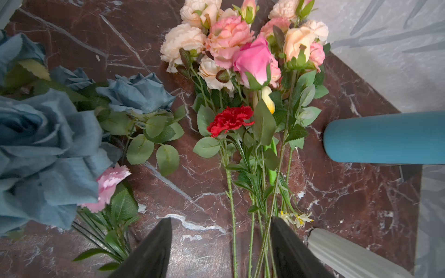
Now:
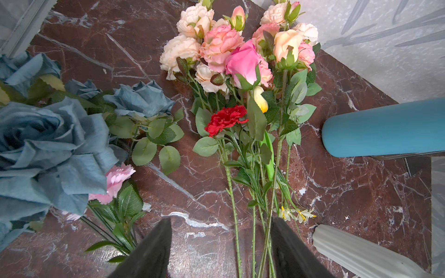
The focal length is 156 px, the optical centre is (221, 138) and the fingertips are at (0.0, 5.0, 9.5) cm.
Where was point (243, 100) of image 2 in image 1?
[248, 99]
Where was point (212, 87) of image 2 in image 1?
[216, 84]
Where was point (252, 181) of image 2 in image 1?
[253, 185]
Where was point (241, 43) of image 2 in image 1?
[252, 38]
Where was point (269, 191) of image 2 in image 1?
[270, 196]
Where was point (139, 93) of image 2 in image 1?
[137, 87]
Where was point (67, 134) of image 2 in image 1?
[51, 137]
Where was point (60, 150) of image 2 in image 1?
[42, 156]
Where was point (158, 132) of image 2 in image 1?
[156, 130]
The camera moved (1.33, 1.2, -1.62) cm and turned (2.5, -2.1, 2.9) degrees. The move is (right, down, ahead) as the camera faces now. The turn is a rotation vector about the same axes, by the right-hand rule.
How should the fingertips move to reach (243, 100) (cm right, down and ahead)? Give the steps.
Same point in image 1: (248, 99)
Lens distortion: small
With the camera's turn undone = (248, 99) rotated by (-2.5, 2.1, -2.9) degrees = (252, 104)
Shift in x = 252 − 243 = 9 px, too small to triangulate
Depth by eye ≈ 27.7 cm
Right of the camera ≈ 3.9 cm
Down from the camera ≈ -6.3 cm
Offset = (right, down, depth) − fingertips = (3.9, -6.3, 27.7) − (0.0, 5.0, 9.5) = (3.9, -11.3, 18.2) cm
Between the fingers? no
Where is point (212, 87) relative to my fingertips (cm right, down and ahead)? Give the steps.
Same point in image 1: (216, 84)
Lens distortion: small
With the camera's turn undone = (216, 84) rotated by (-2.5, 2.1, -2.9) degrees = (219, 92)
Shift in x = 219 − 212 = 7 px, too small to triangulate
Depth by eye ≈ 26.0 cm
Right of the camera ≈ -1.6 cm
Down from the camera ≈ -7.9 cm
Offset = (right, down, depth) − fingertips = (-1.6, -7.9, 26.0) − (0.0, 5.0, 9.5) = (-1.6, -12.9, 16.5) cm
Between the fingers? no
